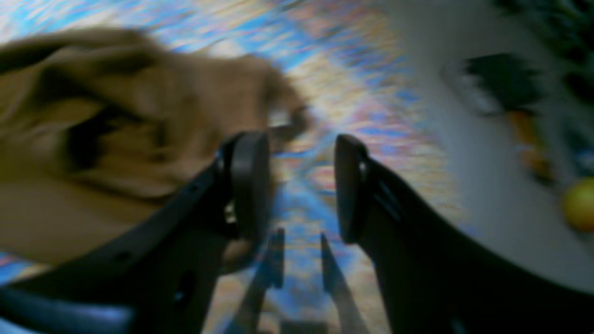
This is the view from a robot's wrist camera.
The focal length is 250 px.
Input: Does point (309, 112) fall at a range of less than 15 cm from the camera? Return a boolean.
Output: False
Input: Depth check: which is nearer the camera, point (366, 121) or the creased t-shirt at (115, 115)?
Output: The creased t-shirt at (115, 115).
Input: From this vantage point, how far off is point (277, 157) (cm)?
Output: 24.8 cm.
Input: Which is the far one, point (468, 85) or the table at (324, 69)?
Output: Point (468, 85).
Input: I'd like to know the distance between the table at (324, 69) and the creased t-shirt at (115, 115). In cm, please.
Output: 23.8 cm.
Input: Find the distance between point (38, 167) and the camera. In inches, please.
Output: 6.5 in.
